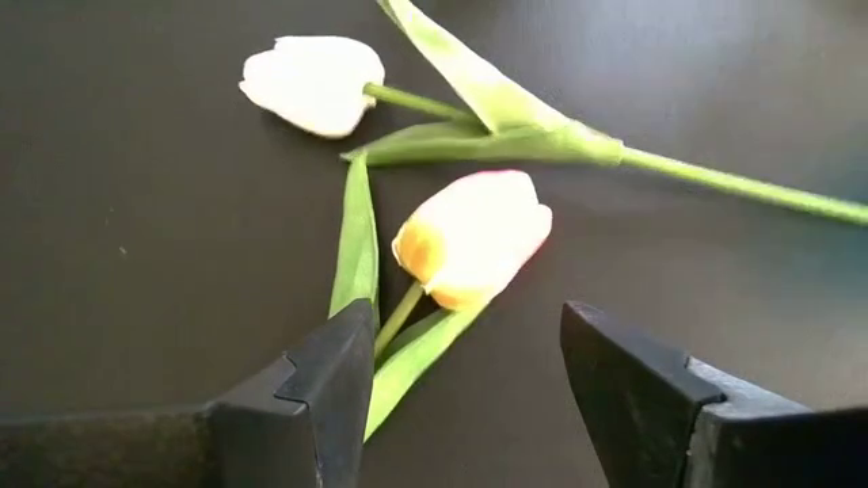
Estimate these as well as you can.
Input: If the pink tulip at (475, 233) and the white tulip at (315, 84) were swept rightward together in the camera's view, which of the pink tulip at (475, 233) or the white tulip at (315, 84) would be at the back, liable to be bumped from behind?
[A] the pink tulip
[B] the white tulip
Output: [B]
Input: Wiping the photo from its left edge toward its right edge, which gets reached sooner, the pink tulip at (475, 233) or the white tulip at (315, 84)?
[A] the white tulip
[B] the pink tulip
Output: [A]
